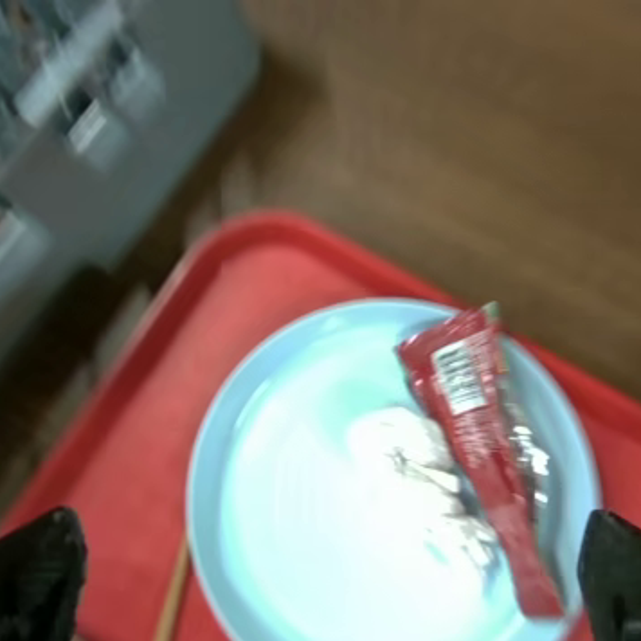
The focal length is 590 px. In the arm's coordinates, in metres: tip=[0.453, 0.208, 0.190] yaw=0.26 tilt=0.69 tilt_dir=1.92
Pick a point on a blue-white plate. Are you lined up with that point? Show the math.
Blue-white plate: at (319, 578)
Where the gripper would land if lowered straight down: (362, 496)
Error right in the picture ≈ -0.021 m
Error up in the picture ≈ -0.038 m
Picture right, in the arm's axes = (cos(yaw), sin(yaw)) = (cos(0.26), sin(0.26)) = (0.966, 0.257)
Picture up, in the arm's axes = (-sin(yaw), cos(yaw)) = (-0.257, 0.966)
Move = error right * picture right + error up * picture up = -0.021 * (0.966, 0.257) + (-0.038) * (-0.257, 0.966) = (-0.011, -0.042) m
Target = tip + move = (0.453, 0.208) + (-0.011, -0.042) = (0.442, 0.166) m
Length of the move = sqrt((-0.011)^2 + (-0.042)^2) = 0.043 m
Lined up (within 0.02 m)? 0.043 >= 0.02, so no
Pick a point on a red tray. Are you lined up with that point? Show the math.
Red tray: at (274, 269)
Where the gripper would land if lowered straight down: (362, 496)
Error right in the picture ≈ -0.048 m
Error up in the picture ≈ 0.119 m
Picture right, in the arm's axes = (cos(yaw), sin(yaw)) = (cos(0.26), sin(0.26)) = (0.966, 0.257)
Picture up, in the arm's axes = (-sin(yaw), cos(yaw)) = (-0.257, 0.966)
Move = error right * picture right + error up * picture up = -0.048 * (0.966, 0.257) + 0.119 * (-0.257, 0.966) = (-0.077, 0.103) m
Target = tip + move = (0.453, 0.208) + (-0.077, 0.103) = (0.376, 0.311) m
Length of the move = sqrt((-0.077)^2 + 0.103^2) = 0.129 m
Lined up (within 0.02 m)? 0.129 >= 0.02, so no
